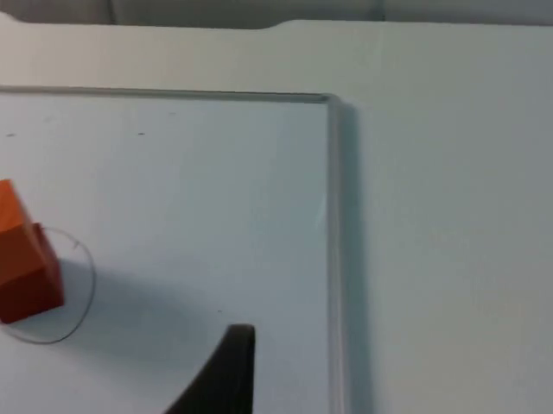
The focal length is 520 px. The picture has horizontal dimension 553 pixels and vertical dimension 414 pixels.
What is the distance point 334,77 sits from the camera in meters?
0.652

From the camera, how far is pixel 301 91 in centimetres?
63.4

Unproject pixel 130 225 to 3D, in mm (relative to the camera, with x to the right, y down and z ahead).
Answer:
(-134, 3, 488)

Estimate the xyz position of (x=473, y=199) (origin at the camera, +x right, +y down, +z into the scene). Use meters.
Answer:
(0.191, -0.022, 0.514)

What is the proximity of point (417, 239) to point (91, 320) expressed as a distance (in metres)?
0.291

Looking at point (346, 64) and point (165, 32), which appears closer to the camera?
point (346, 64)

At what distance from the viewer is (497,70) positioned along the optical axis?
65.7 cm

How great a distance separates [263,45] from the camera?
0.703 m

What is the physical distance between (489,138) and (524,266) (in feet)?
0.558

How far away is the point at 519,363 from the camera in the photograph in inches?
15.90

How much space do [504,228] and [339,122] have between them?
0.211 meters

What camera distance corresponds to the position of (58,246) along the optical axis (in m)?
0.472

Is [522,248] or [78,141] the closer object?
[522,248]

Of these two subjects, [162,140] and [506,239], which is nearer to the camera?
[506,239]

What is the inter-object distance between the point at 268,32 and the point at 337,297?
435 mm

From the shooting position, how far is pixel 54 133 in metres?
0.575

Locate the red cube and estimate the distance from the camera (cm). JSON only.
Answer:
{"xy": [28, 279], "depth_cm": 39.8}

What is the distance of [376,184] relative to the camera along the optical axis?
529 mm
